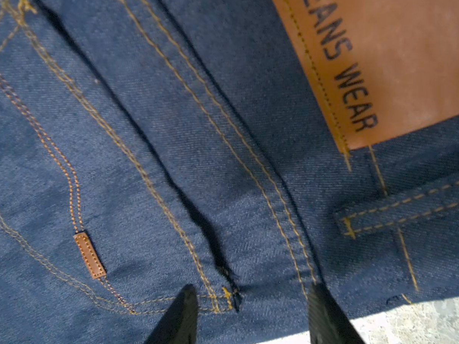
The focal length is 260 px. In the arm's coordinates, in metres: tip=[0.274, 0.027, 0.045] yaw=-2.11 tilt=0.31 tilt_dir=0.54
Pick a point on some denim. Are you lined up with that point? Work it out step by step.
Denim: pixel (100, 99)
Where the gripper would land: (263, 249)
Gap right in the image ≈ -0.070 m
Gap up in the image ≈ 0.064 m
Image right, in the arm's axes = (cos(yaw), sin(yaw)) = (cos(-2.11), sin(-2.11)) = (-0.513, -0.858)
Image up, in the arm's axes = (-sin(yaw), cos(yaw)) = (0.858, -0.513)
Move = gap right × image right + gap up × image up = -0.070 × (-0.513, -0.858) + 0.064 × (0.858, -0.513) = (0.091, 0.027) m
Goal = tip + move = (0.274, 0.027) + (0.091, 0.027) = (0.365, 0.054) m
Distance to move = √(0.091² + 0.027²) = 0.095 m
Lined up (within 0.02 m)? 0.095 ≥ 0.02, so no
